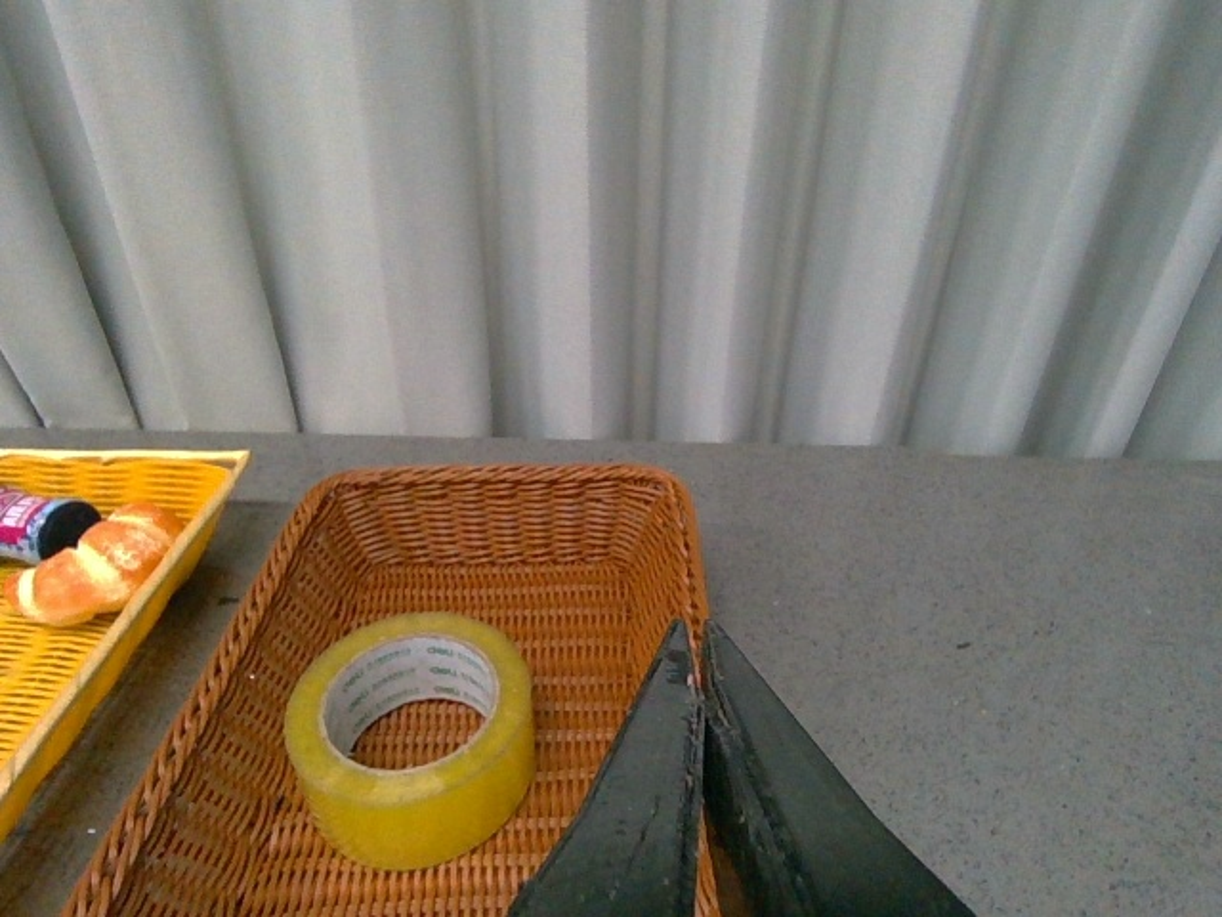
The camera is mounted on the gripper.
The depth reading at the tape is 31.2 centimetres.
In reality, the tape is 10.2 centimetres wide.
